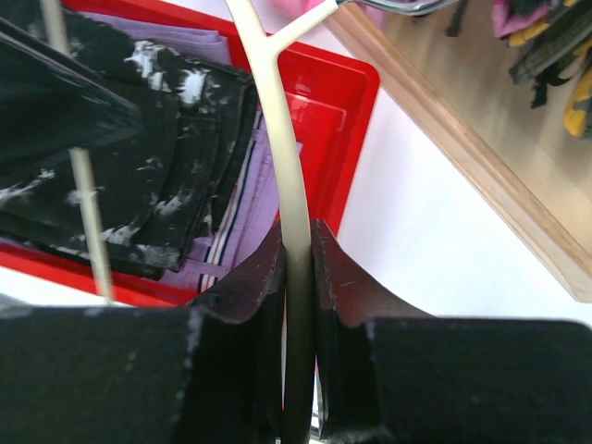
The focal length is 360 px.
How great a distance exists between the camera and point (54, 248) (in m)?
0.339

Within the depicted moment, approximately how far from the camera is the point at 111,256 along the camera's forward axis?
0.324 m

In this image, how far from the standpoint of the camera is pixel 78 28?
1.211 feet

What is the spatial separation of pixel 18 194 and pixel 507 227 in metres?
0.510

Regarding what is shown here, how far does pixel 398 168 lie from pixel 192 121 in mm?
242

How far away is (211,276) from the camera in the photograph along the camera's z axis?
0.369 metres

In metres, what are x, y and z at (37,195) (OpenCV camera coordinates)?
(-0.232, 0.001, 0.344)

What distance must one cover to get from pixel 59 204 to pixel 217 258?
5.96 inches

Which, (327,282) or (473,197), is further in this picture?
(473,197)

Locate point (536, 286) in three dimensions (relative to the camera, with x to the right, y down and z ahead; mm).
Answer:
(291, 107, 415)

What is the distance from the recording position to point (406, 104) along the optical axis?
42.8cm

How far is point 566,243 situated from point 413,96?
8.78 inches

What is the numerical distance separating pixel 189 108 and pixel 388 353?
13.89 inches

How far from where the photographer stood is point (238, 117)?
0.348 meters

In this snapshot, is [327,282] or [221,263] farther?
[221,263]

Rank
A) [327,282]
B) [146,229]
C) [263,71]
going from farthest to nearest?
[146,229]
[263,71]
[327,282]

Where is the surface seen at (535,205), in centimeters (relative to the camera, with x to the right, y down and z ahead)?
(25.4, 1.1, 36.9)

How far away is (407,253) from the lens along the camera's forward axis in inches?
16.52

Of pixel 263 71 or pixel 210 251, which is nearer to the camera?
pixel 263 71

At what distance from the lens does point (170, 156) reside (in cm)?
35.0

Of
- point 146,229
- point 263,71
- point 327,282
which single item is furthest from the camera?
point 146,229

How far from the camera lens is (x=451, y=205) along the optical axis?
43.5cm

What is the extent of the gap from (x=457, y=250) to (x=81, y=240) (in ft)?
1.298
